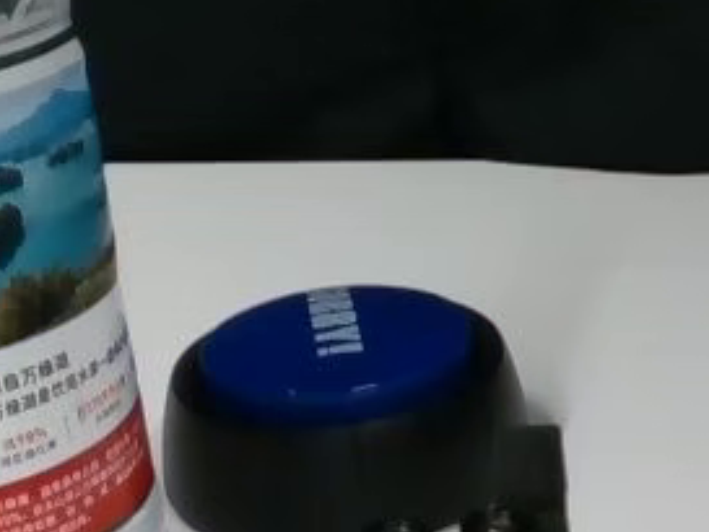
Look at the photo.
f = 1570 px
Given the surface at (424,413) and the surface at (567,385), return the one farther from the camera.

surface at (567,385)

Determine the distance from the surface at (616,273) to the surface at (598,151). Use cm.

10.6

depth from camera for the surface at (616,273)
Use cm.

49.2

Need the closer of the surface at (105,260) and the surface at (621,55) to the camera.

surface at (105,260)

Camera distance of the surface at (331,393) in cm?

34.6

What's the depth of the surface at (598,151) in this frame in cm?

58.7

